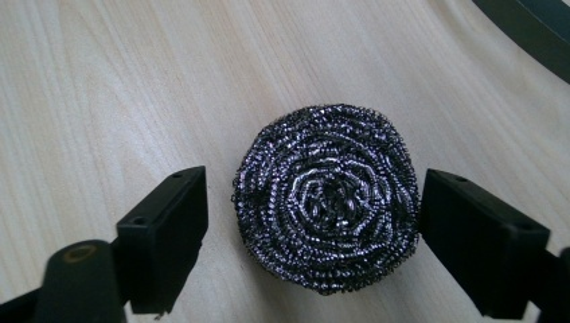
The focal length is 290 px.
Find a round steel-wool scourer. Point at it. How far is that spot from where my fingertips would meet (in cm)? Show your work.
Where the fingertips would meet: at (307, 178), depth ≈ 11.2 cm
Round steel-wool scourer: at (327, 199), depth ≈ 8.5 cm
Ahead = object depth - fingertip depth = 8.5 - 11.2 = -2.7 cm
Right of the fingertips ≈ 0.4 cm
Down from the fingertips ≈ 0.5 cm
Straight-line distance = sqrt(ahead^2 + right^2 + down^2) = sqrt((-2.7)^2 + 0.4^2 + 0.5^2) = 2.8 cm
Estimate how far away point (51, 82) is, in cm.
13.1
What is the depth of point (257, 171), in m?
0.09
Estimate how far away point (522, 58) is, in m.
0.12
